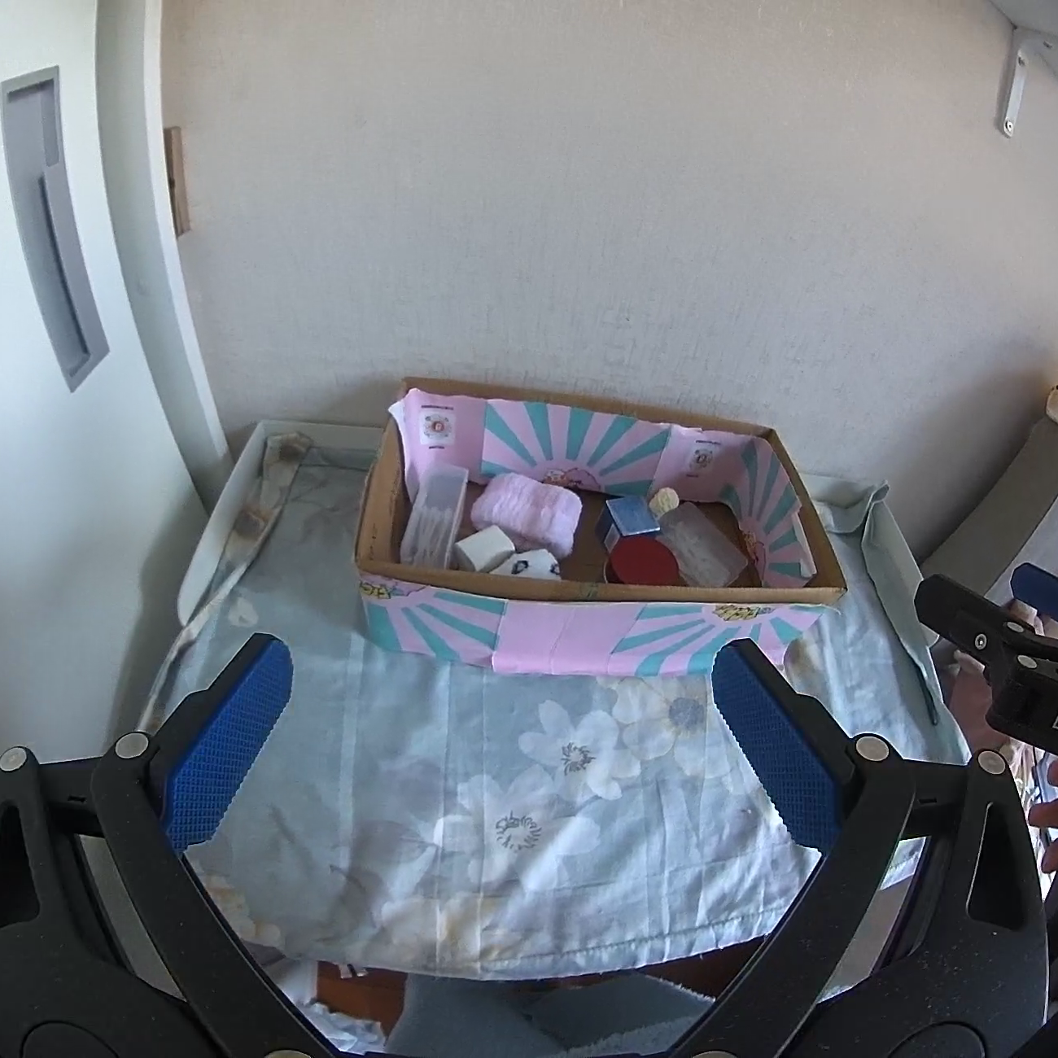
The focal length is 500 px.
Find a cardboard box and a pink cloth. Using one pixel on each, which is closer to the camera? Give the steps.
Cardboard box: at (578, 622), depth ~ 30.3 cm
Pink cloth: at (537, 512), depth ~ 39.5 cm
Compare the depths: 30.3 < 39.5
Closer to the camera: cardboard box
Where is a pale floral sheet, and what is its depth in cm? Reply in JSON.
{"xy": [424, 817], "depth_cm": 29.8}
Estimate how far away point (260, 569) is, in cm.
38.3
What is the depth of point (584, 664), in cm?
35.3
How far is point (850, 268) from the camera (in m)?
0.288
